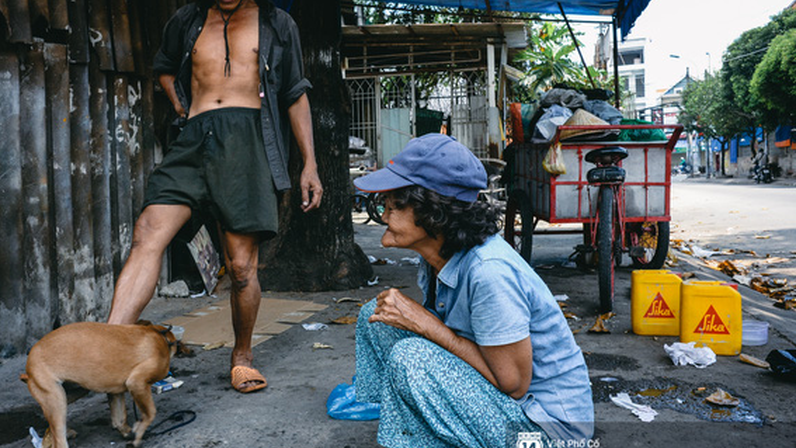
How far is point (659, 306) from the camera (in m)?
3.86
